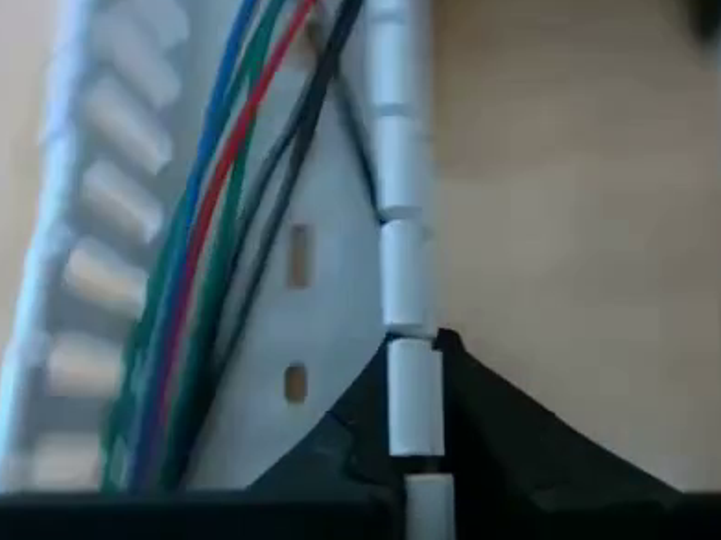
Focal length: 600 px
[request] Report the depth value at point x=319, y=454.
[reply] 65 millimetres
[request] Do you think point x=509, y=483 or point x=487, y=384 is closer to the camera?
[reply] Point x=509, y=483
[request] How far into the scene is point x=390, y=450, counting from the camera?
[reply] 66 millimetres
